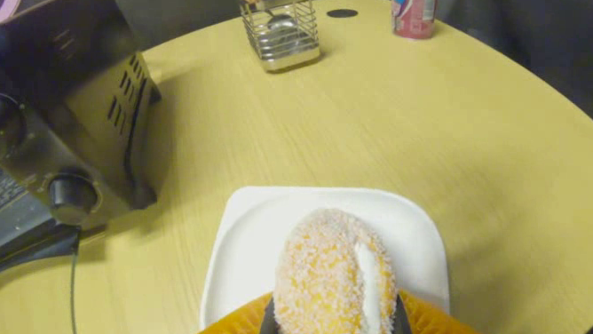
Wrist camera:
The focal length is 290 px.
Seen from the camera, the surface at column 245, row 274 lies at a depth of 16.5 centimeters.
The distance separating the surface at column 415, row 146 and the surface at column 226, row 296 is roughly 19.3 centimeters.
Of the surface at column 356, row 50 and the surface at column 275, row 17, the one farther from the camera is the surface at column 356, row 50.
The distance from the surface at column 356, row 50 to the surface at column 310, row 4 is 9.8 centimeters.
